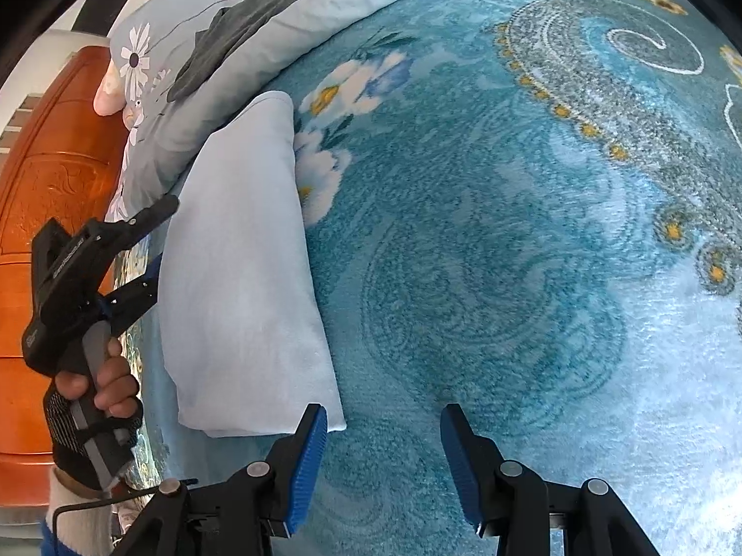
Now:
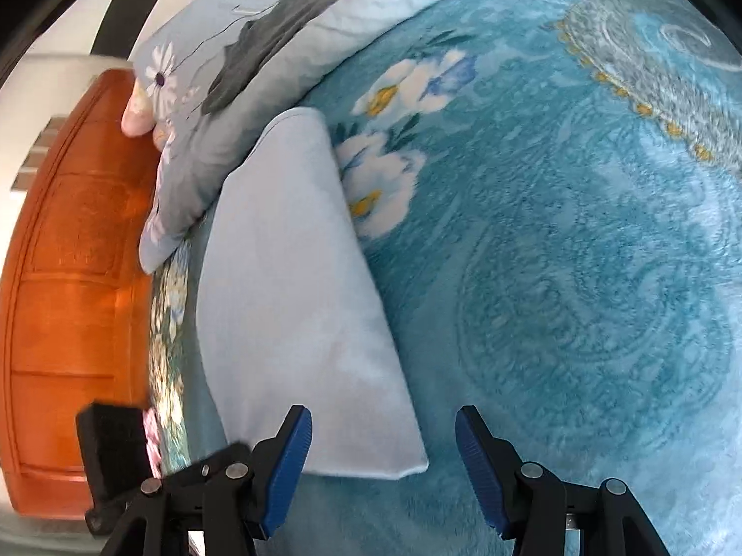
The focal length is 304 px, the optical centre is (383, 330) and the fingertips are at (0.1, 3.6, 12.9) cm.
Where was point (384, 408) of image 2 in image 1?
[313, 378]
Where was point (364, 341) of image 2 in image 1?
[300, 319]
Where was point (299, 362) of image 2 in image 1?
[246, 338]
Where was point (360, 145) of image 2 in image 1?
[300, 142]
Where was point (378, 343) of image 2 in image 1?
[311, 321]
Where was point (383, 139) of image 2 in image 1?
[319, 138]
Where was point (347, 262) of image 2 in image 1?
[292, 245]
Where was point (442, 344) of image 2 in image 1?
[350, 324]
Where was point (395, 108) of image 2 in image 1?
[334, 108]
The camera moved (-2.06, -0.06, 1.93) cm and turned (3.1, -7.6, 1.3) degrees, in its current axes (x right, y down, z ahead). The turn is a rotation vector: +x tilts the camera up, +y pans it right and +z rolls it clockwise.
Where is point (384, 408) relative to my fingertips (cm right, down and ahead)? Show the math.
Same point in image 1: (313, 378)
Lens distortion: too large to triangulate
Depth ≈ 12.4 cm
Right of the camera = (x - centre x) * depth / focal length = (384 - 383) * 12.4 / 304 = 0.0 cm
Down from the camera = (y - centre y) * depth / focal length = (408 - 330) * 12.4 / 304 = 3.2 cm
Offset = (right, down, depth) - fingertips = (0.0, 3.2, 12.4) - (0.1, 3.6, 12.9) = (-0.1, -0.4, -0.5) cm
If I closed now, would that point be between the fingertips? yes
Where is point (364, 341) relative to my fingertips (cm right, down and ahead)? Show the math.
Same point in image 1: (300, 319)
Lens distortion: too large to triangulate
Depth ≈ 13.0 cm
Right of the camera = (x - centre x) * depth / focal length = (364 - 383) * 13.0 / 304 = -0.8 cm
Down from the camera = (y - centre y) * depth / focal length = (341 - 330) * 13.0 / 304 = 0.5 cm
Offset = (right, down, depth) - fingertips = (-0.8, 0.5, 13.0) - (0.1, 3.6, 12.9) = (-0.9, -3.1, 0.1) cm
If I closed now, would that point be between the fingertips? no
